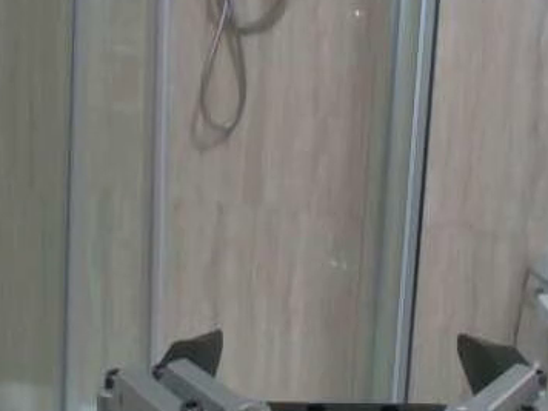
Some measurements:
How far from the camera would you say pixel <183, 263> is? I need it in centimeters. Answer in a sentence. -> In camera coordinates, pixel <183, 263> has a depth of 137.2 cm.
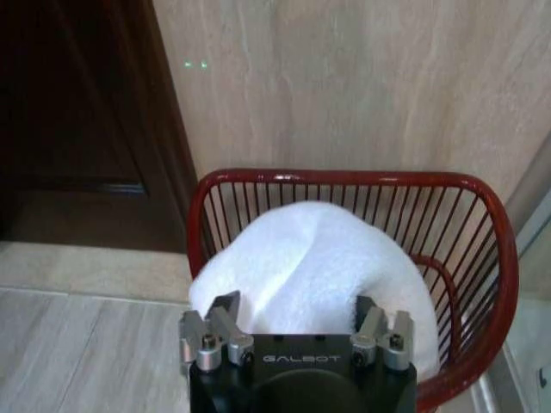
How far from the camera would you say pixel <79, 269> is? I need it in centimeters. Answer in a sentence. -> In camera coordinates, pixel <79, 269> has a depth of 77.0 cm.
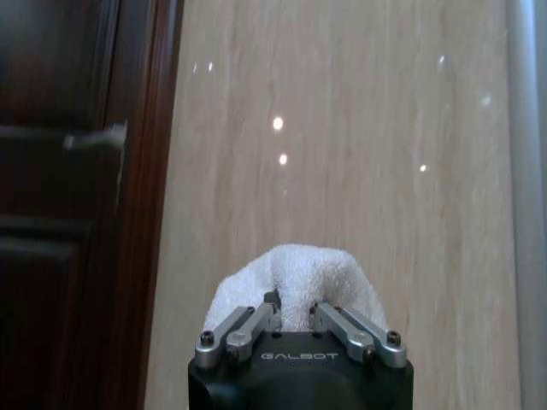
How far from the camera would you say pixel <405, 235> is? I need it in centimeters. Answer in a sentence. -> In camera coordinates, pixel <405, 235> has a depth of 46.2 cm.
